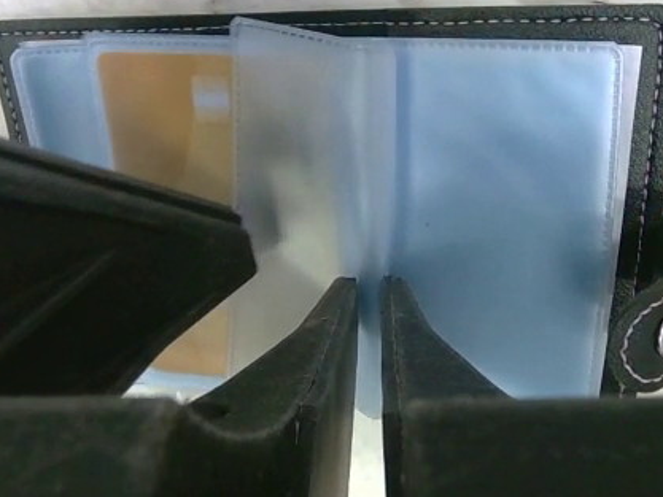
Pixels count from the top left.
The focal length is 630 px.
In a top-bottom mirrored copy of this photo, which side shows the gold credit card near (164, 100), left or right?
Left.

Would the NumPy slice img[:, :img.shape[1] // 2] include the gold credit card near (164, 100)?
Yes.

